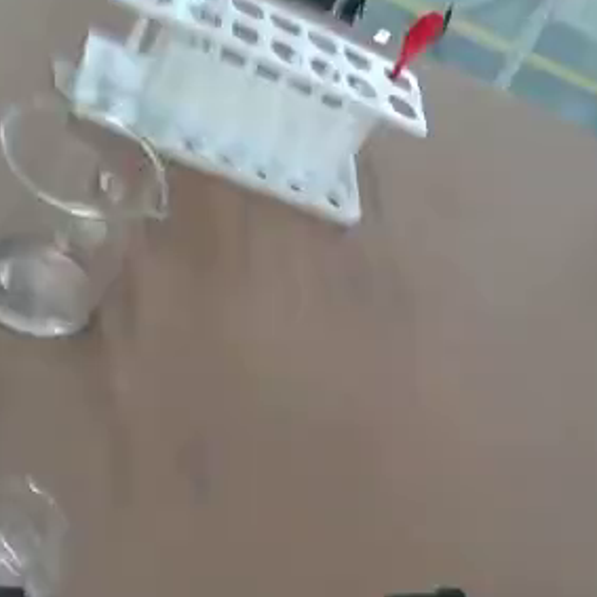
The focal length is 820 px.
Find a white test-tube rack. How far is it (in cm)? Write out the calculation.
Location: (254, 95)
Edges: (217, 173), (286, 7)
Size in the image = sqrt((286 - 217)^2 + (173 - 7)^2) = 180 px
Real size: about 11.8 cm
Depth = focal length * real size / size in the image = 820 * 11.8 / 180 = 53.8 cm
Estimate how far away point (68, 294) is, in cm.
44.8
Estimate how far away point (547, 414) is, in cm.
58.0
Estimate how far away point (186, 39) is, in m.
0.500
